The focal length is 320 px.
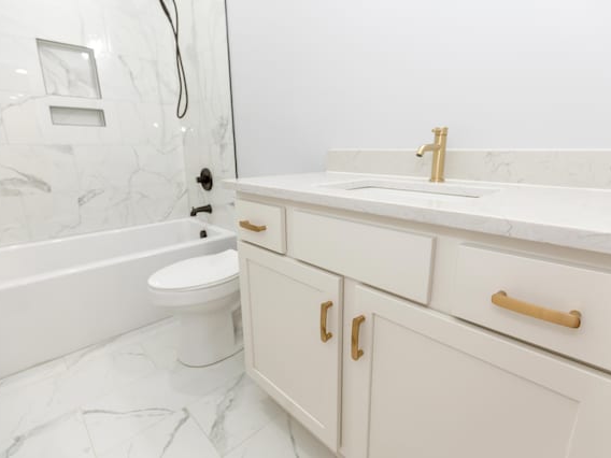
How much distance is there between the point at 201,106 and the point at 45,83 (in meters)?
0.83

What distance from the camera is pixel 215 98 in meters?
1.96

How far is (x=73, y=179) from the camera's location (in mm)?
1993

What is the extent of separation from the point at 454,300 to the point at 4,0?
96.4 inches

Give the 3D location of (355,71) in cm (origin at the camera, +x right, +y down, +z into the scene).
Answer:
(19, -61, 123)

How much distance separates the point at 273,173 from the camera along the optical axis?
1695mm

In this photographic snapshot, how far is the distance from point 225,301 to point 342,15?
1267 mm

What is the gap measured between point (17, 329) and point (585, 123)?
2.22 metres

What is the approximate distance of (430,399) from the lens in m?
0.65

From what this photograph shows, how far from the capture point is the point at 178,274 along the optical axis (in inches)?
56.4

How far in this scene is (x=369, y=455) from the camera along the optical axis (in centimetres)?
82

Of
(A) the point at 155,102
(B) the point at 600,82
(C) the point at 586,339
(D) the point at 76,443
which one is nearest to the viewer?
(C) the point at 586,339

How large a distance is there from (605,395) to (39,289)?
1941mm

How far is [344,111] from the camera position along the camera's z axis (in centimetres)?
131

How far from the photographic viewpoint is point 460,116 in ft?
3.29

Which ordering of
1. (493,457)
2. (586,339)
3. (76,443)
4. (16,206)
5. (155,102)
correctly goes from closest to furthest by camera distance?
(586,339), (493,457), (76,443), (16,206), (155,102)

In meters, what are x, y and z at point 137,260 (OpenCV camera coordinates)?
(-0.91, 0.17, 1.75)

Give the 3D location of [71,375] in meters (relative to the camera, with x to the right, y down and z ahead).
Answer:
(-1.04, 0.65, 1.44)

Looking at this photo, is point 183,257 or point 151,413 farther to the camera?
point 183,257

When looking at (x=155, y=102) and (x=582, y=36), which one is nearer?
(x=582, y=36)

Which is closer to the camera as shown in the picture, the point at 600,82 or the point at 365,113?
the point at 600,82

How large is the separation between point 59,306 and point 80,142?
102 cm

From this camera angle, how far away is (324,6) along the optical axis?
50.6 inches
